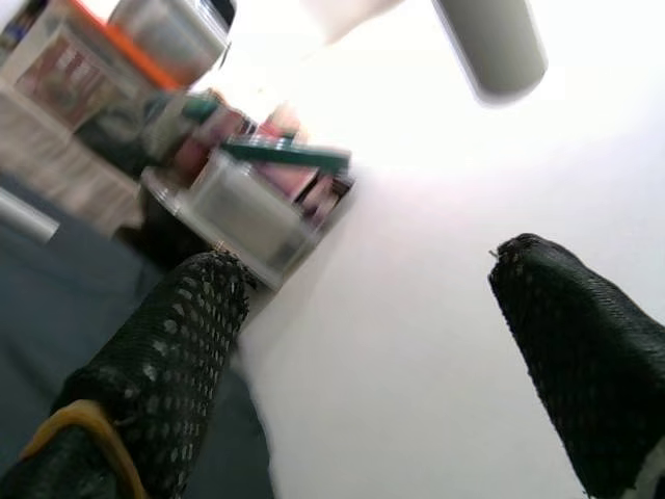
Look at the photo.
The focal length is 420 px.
Report the depth value at the spot at pixel x=581, y=293.
The depth is 7 cm.

Compute the depth difference, the spot at pixel x=161, y=22 minus the spot at pixel x=585, y=365.
Roughly 102 cm.

How far apart, point to point, are the spot at pixel x=585, y=365 and the spot at pixel x=635, y=332?
It comes to 1 cm.

Work out how far the spot at pixel x=133, y=361 is from the camera's viewpoint.
About 6 cm from the camera.

